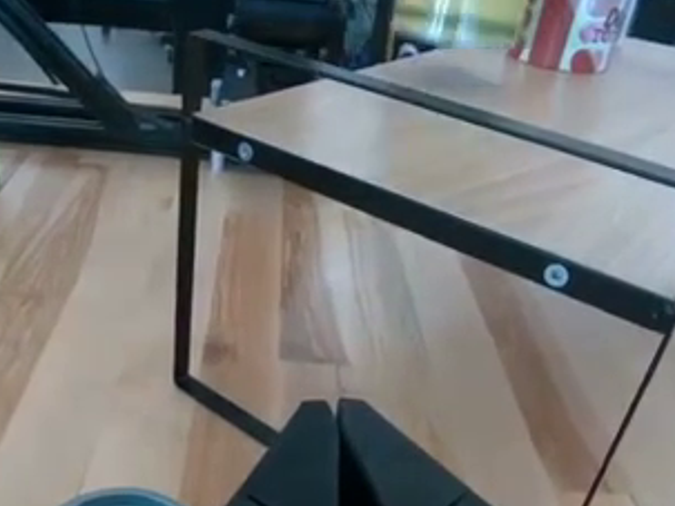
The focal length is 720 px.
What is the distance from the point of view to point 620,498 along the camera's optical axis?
0.351m

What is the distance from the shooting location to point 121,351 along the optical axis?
393mm

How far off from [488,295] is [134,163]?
1.062 feet

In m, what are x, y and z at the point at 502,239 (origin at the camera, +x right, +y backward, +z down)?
(0.053, -0.245, -0.004)

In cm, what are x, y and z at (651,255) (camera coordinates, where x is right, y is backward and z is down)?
(10.0, -24.6, 0.1)

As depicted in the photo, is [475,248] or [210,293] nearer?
[475,248]

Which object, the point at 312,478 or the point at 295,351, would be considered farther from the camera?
the point at 295,351

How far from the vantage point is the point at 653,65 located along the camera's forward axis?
51.1 cm

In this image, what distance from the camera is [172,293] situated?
1.490 feet

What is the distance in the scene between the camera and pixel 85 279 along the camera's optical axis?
0.453 meters

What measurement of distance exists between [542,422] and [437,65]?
20.8 centimetres

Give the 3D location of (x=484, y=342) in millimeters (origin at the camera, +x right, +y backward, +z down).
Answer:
(88, -453, 56)

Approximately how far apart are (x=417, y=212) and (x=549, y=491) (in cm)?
17.0

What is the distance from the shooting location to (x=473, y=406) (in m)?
0.396

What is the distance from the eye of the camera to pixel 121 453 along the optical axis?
326mm

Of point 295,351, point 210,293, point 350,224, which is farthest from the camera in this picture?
point 350,224

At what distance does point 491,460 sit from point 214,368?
0.498 feet

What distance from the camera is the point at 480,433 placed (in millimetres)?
376

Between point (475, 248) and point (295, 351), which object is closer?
point (475, 248)

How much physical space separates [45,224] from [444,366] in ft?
0.988

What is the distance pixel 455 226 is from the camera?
0.253 m

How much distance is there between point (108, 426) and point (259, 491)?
0.966ft

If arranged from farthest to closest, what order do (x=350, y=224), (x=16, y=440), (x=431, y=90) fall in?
(x=350, y=224) → (x=431, y=90) → (x=16, y=440)
